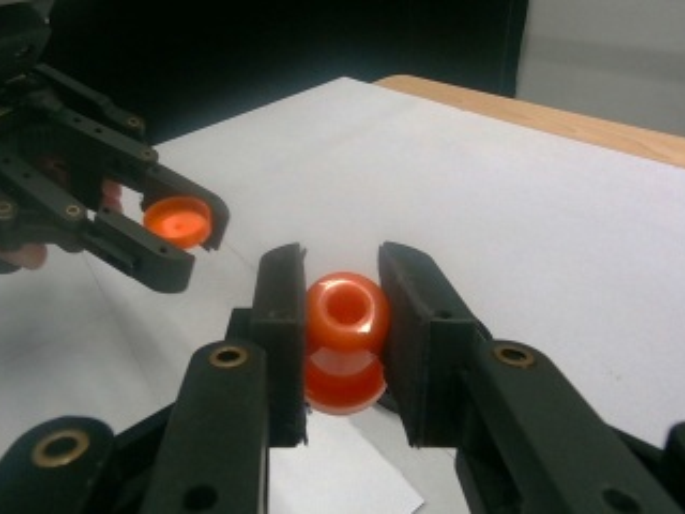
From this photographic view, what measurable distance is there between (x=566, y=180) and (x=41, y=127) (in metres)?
0.347

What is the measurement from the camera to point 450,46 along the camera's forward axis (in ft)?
4.219

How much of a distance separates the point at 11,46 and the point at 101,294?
0.189m

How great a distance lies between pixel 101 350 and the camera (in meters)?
0.266

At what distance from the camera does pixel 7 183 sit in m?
0.160

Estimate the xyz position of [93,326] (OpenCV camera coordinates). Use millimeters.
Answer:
(-158, 44, 281)

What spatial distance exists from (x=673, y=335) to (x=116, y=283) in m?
0.330

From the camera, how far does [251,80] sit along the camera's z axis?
788mm

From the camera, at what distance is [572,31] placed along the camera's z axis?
4.934 ft

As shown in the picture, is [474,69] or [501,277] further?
[474,69]

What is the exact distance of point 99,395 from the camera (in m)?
0.239

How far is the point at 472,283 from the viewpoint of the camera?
28.6 cm

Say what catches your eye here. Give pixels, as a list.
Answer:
- small orange bottle [343,341]

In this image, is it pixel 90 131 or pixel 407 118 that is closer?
pixel 90 131

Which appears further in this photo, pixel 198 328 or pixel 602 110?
pixel 602 110

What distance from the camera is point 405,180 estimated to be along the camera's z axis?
1.280 feet

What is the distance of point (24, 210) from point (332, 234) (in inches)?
8.24

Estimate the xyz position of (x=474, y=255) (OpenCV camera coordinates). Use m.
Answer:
(0.083, -0.001, 0.306)
